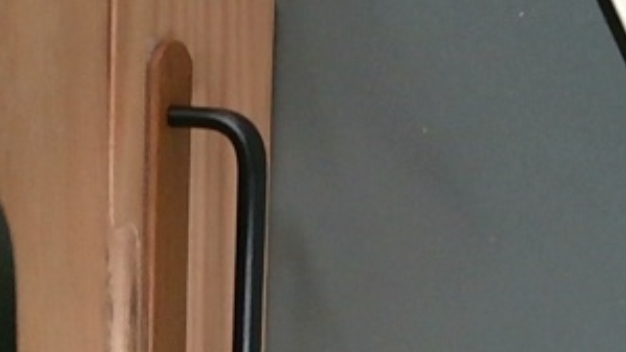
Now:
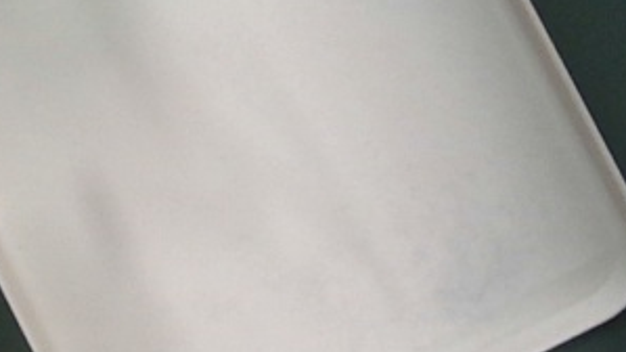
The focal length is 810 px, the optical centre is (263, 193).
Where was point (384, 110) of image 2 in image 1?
out of view
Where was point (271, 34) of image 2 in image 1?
out of view
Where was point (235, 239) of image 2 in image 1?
out of view
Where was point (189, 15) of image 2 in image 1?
out of view
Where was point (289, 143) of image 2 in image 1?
out of view
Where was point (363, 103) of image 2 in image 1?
out of view
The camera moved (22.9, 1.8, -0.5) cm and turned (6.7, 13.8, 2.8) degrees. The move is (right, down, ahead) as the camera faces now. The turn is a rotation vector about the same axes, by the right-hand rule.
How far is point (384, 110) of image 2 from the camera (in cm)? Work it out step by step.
In image 1: out of view, so can't triangulate
Estimated depth ≈ 36.5 cm
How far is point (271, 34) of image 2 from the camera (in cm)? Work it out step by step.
In image 1: out of view, so can't triangulate
Estimated depth ≈ 36.8 cm
